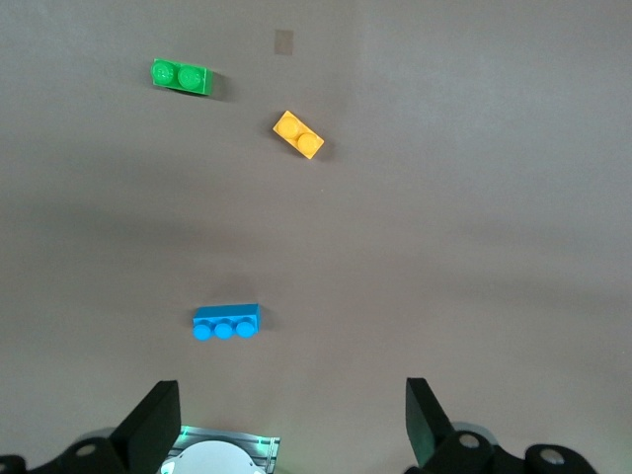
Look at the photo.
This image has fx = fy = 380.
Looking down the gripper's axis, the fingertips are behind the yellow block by 34.8 cm.
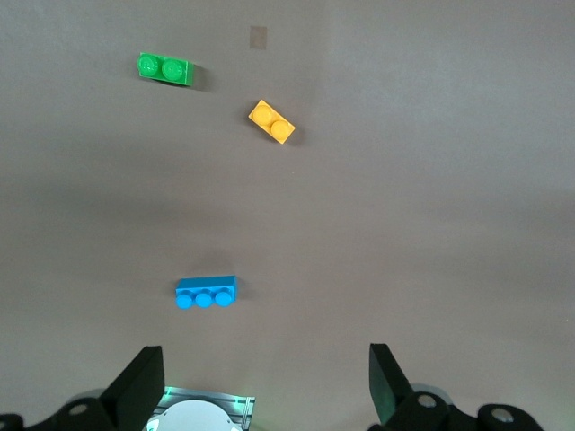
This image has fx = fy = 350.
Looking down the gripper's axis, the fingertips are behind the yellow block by 33.0 cm.
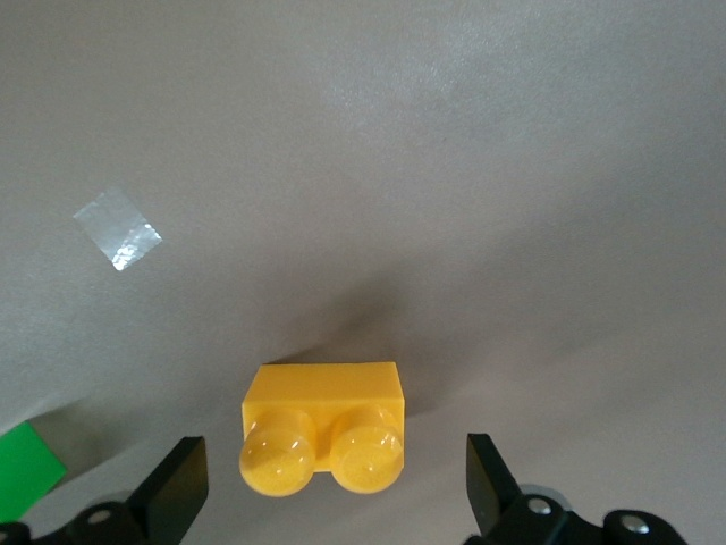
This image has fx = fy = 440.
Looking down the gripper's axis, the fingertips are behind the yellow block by 0.5 cm.
